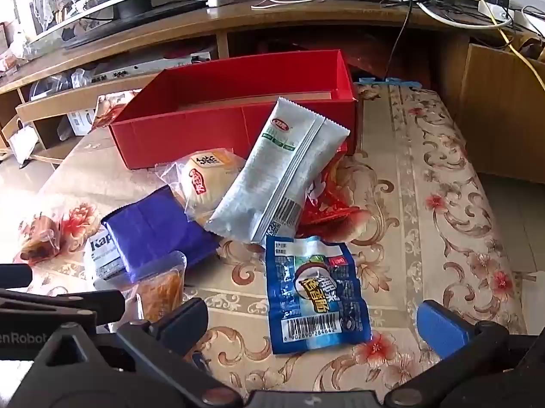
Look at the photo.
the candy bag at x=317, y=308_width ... 6.7 cm
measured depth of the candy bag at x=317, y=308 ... 21.1 cm
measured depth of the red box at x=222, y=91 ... 45.2 cm
